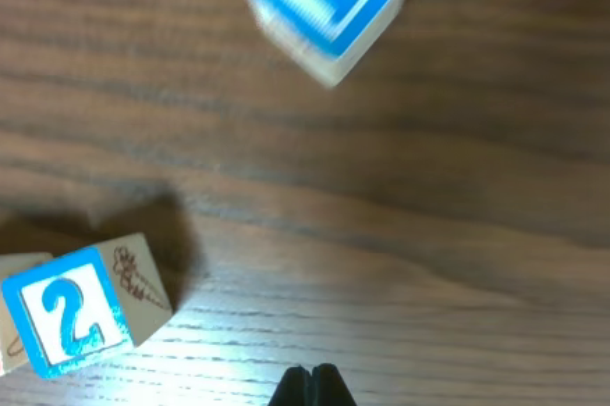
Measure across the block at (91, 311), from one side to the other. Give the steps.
Real size ≈ 2.9 cm
Opposite edges: (70, 255), (108, 356)
Size in the image = √((108 − 70)² + (356 − 255)²) = 108 px
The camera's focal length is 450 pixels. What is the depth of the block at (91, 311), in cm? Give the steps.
Distance from the camera = focal length × real size ÷ size in the image = 450 × 2.9 ÷ 108 = 12.1 cm
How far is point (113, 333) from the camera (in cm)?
11.8
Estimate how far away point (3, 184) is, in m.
0.147
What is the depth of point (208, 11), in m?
0.138
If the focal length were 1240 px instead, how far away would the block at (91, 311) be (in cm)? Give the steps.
Distance from the camera = focal length × real size ÷ size in the image = 1240 × 2.9 ÷ 108 = 33.3 cm
